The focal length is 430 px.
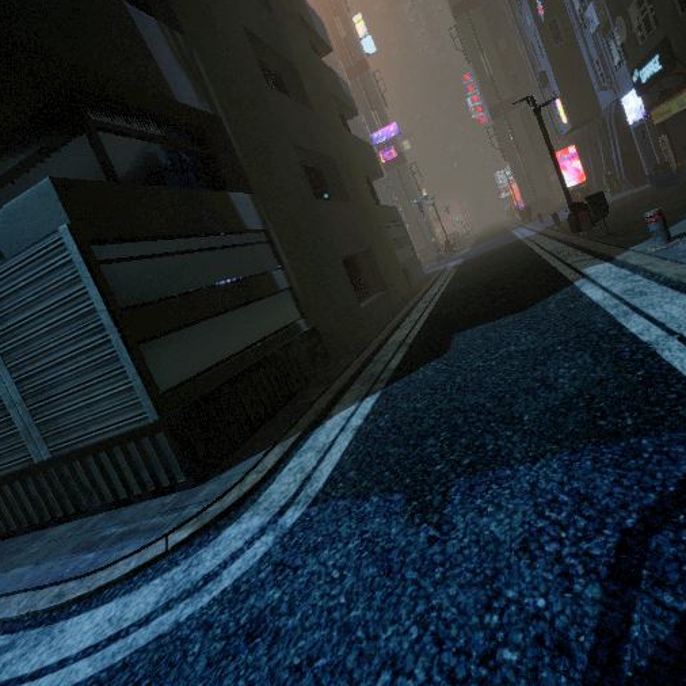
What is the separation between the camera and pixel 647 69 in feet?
40.7

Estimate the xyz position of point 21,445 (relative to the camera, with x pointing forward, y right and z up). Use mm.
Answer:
(5586, -3806, -1184)

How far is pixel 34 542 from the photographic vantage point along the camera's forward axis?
5.49 meters

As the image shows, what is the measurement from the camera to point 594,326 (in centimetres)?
441

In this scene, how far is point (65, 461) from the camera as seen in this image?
5.42 m

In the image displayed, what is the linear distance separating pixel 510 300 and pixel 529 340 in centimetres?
269

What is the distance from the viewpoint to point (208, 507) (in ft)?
13.9

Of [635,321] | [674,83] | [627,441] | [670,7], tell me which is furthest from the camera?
[674,83]

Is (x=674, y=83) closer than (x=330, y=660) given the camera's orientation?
No

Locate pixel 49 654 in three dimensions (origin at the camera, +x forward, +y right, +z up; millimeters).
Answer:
(3119, -1870, -1980)

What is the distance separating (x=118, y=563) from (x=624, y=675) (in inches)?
151

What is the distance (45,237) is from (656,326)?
19.7ft

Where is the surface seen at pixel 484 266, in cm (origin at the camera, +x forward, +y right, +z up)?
(1393, 473, 257)

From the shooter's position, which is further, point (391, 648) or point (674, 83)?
point (674, 83)

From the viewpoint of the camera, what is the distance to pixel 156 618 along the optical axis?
294 cm

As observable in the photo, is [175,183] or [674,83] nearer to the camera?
[175,183]

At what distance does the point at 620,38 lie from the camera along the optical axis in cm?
1475

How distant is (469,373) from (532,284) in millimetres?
4129

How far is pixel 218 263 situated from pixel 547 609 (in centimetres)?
593

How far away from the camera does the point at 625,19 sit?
46.1 ft

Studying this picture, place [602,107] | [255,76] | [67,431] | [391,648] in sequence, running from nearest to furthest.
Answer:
[391,648], [67,431], [255,76], [602,107]

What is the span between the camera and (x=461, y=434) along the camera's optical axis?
344 cm

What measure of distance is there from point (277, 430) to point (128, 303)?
7.47 feet
